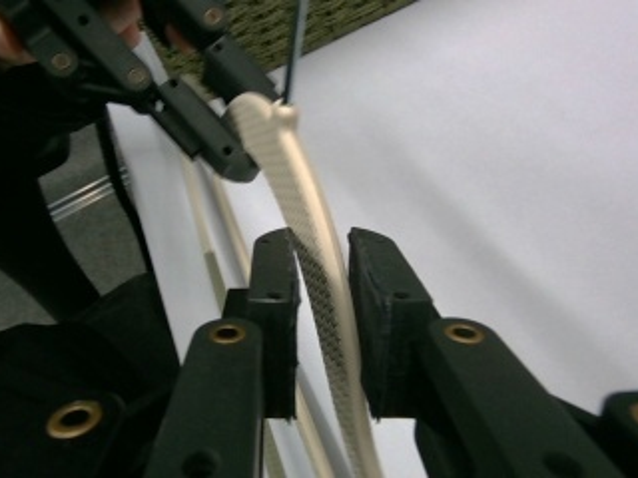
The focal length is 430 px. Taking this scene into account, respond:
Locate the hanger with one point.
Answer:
(302, 200)

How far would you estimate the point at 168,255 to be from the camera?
0.860 ft

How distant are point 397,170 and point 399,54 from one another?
11.9 centimetres

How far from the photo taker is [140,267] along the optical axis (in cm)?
107.8

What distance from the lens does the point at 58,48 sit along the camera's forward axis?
12.8 cm

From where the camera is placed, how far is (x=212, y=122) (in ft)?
0.47

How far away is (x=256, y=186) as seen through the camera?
0.28m

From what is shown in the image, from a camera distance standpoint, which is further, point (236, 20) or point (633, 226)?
point (236, 20)

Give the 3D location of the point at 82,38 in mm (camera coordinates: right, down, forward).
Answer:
(-75, -63, 130)

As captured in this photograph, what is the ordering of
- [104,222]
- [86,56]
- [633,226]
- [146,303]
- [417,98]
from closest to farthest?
[86,56]
[633,226]
[417,98]
[146,303]
[104,222]

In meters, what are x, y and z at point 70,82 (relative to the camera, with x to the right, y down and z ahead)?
(-0.079, -0.050, 0.131)

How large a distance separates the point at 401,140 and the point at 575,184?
0.10 m

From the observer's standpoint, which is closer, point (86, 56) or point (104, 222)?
point (86, 56)

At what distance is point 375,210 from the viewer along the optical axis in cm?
25.3

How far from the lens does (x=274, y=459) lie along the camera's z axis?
0.605ft

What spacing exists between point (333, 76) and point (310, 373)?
0.23 metres

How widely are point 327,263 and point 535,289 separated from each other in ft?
0.50

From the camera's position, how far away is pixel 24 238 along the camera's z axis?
1.376 ft
